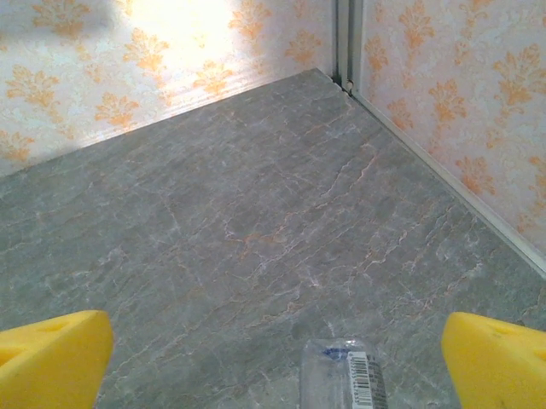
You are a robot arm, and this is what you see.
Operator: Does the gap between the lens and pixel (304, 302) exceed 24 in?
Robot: no
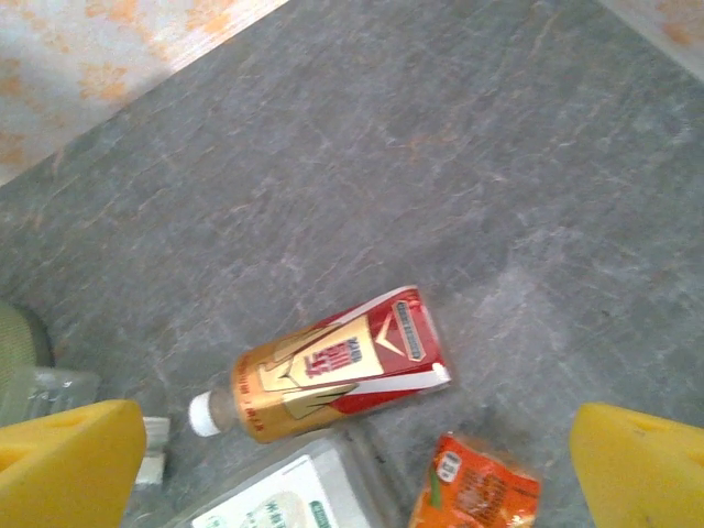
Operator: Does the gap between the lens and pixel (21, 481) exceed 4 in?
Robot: no
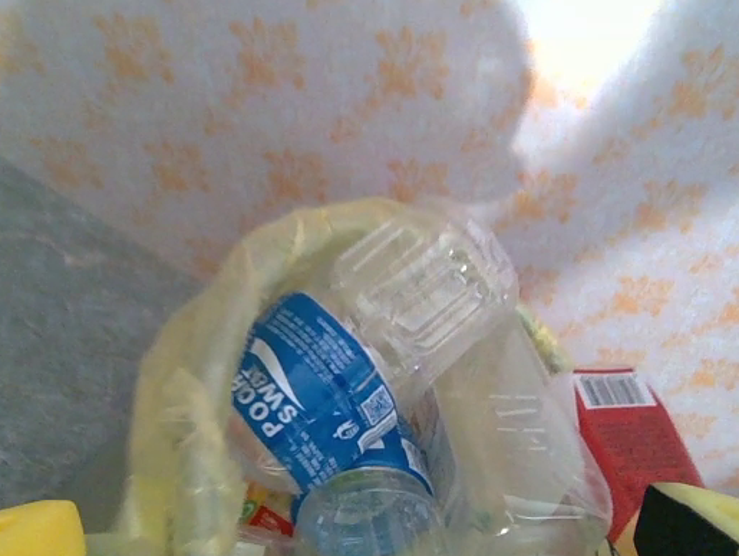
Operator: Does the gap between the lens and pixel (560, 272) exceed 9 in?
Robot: yes
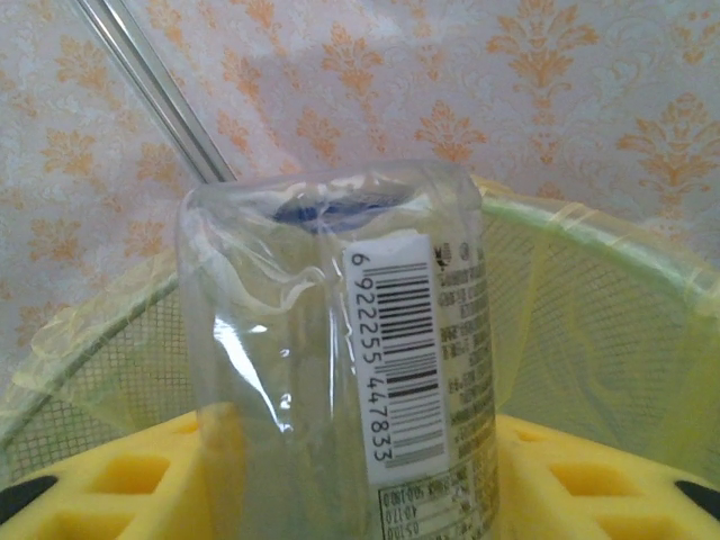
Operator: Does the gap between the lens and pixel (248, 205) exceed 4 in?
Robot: no
